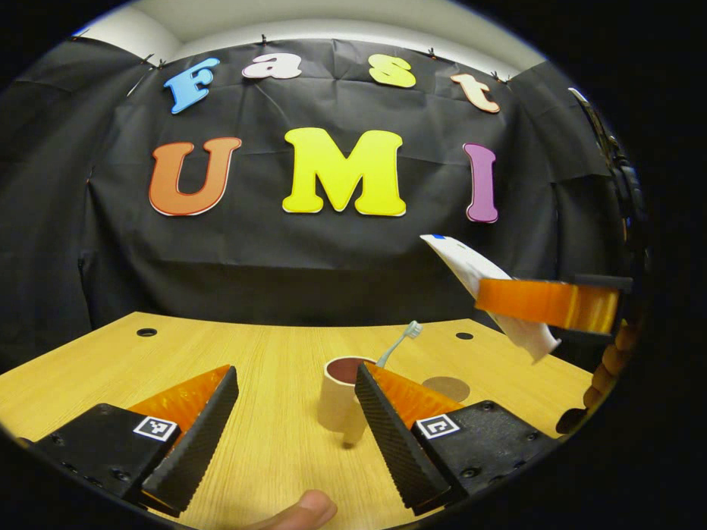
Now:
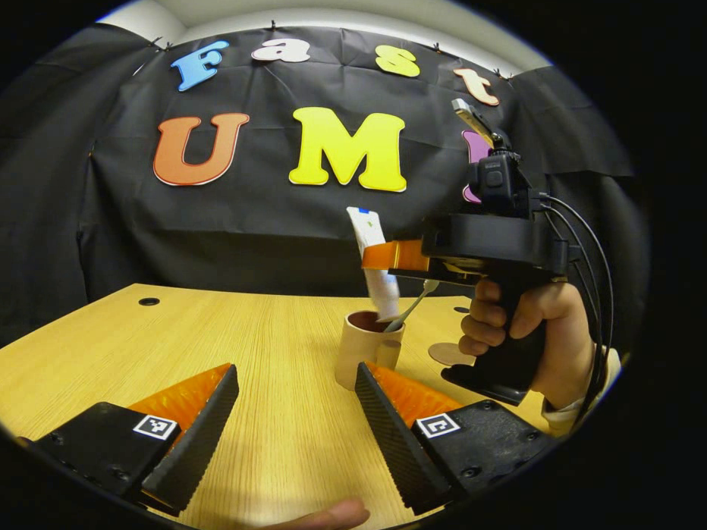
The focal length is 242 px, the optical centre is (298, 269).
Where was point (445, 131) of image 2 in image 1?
[445, 145]
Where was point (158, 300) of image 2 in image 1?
[155, 331]
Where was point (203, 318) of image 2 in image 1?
[196, 353]
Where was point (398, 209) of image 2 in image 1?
[397, 234]
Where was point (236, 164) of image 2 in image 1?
[229, 193]
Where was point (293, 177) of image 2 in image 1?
[287, 205]
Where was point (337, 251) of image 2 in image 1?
[333, 282]
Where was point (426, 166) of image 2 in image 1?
[426, 185]
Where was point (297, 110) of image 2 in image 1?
[289, 132]
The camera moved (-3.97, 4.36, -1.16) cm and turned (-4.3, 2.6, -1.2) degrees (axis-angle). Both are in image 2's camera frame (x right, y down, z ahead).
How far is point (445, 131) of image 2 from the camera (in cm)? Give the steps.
In image 1: (445, 145)
Lens distortion: too large to triangulate
Depth by eye ~ 60.8 cm
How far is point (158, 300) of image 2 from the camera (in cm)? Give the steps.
In image 1: (155, 331)
Lens distortion: too large to triangulate
Depth by eye ~ 50.1 cm
